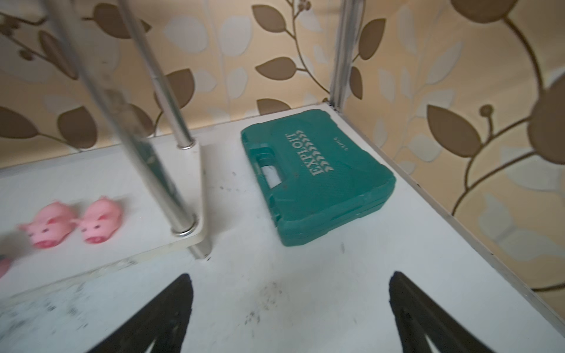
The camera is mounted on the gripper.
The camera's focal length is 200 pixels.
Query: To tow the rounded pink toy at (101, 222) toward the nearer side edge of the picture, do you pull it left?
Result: yes
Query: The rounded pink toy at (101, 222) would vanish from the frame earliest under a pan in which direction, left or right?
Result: right
